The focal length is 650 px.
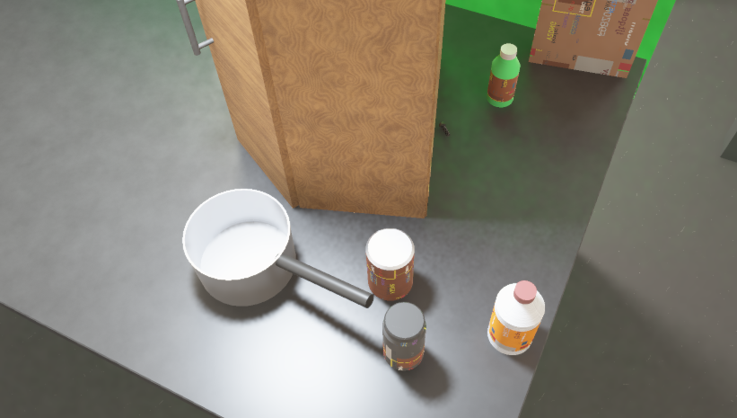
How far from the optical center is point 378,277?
3.262 ft

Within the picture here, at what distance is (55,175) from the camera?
122.5cm

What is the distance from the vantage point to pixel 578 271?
211.4cm

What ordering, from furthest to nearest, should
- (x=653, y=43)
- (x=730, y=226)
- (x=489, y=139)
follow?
(x=730, y=226)
(x=653, y=43)
(x=489, y=139)

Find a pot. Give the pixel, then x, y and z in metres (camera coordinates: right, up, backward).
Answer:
[248, 246], at (-0.207, -0.065, -1.117)

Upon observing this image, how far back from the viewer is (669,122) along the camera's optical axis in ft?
8.057

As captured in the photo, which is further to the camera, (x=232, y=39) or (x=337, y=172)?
(x=337, y=172)

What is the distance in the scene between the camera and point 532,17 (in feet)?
5.001

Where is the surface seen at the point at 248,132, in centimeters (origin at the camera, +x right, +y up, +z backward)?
(-21.3, 13.5, -114.8)

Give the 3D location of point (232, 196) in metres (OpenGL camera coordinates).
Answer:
(-0.228, 0.021, -1.081)

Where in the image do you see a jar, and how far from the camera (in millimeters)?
(404,335), 893 millimeters

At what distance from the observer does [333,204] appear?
1.142 metres

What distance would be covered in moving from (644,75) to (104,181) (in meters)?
2.166

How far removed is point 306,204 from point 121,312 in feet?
1.165

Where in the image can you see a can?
(390, 263)

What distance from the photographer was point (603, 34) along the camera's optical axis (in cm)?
124.8

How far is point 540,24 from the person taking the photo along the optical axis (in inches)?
49.99

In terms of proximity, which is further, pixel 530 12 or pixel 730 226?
pixel 730 226

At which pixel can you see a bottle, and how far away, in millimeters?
(515,317), 908 millimeters

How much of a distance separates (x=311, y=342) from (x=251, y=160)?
39.0 cm

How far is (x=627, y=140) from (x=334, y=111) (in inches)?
70.31
